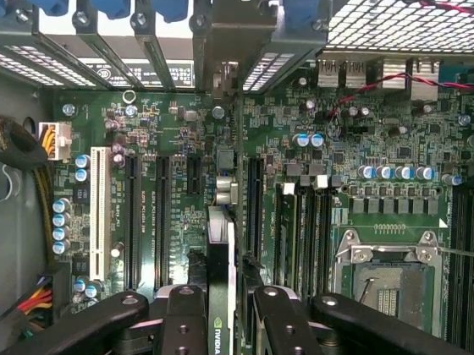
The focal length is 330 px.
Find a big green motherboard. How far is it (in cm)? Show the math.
Location: (339, 205)
Opposite edges: (55, 185), (451, 212)
Size in the image = √((451 - 55)² + (212 - 185)²) = 397 px
True size ≈ 27.4 cm
Depth = focal length · true size / size in the image = 330 · 27.4 / 397 = 22.8 cm
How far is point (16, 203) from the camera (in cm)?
19.3
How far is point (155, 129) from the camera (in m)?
0.224
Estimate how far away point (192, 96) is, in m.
0.225
